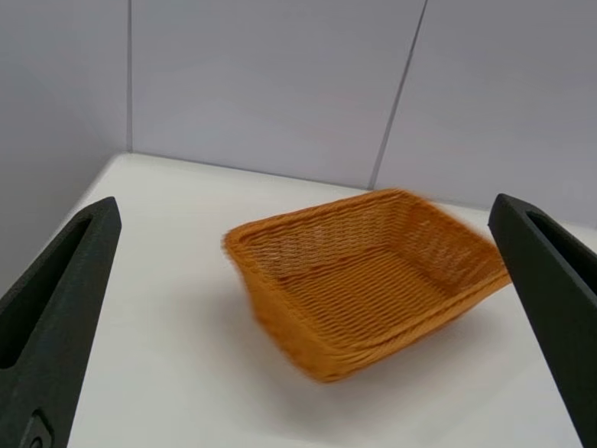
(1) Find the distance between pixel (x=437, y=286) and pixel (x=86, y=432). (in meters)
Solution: 0.415
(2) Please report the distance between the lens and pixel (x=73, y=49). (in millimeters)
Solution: 609
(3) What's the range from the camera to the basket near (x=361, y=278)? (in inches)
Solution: 23.3
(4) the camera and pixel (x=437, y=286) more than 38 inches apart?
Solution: nope
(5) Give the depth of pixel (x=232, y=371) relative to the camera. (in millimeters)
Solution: 444
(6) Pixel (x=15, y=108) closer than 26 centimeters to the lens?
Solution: nope
